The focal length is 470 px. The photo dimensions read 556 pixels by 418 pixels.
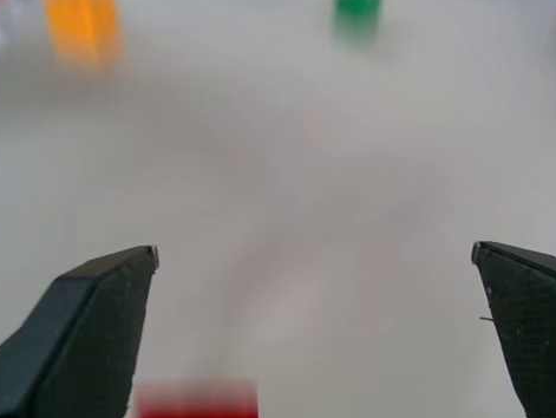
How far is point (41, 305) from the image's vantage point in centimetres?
6.8

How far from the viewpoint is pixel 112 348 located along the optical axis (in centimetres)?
7.6

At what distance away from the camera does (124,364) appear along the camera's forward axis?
8.2 centimetres

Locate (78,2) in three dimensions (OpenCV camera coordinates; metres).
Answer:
(-0.117, -0.121, 0.279)

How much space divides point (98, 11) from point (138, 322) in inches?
10.08

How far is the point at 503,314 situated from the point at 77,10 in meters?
0.29

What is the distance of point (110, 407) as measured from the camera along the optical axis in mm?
74

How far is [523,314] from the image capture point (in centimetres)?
8.1

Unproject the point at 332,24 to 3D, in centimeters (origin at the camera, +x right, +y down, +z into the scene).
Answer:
(4.2, -14.1, 35.7)

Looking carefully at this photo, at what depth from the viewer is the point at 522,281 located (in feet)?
0.27

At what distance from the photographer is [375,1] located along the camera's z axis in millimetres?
391

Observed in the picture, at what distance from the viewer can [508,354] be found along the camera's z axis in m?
0.09

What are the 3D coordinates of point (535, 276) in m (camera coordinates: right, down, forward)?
(0.044, 0.012, 0.078)

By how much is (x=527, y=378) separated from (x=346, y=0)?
1.209 ft

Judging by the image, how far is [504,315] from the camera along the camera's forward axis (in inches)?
3.47
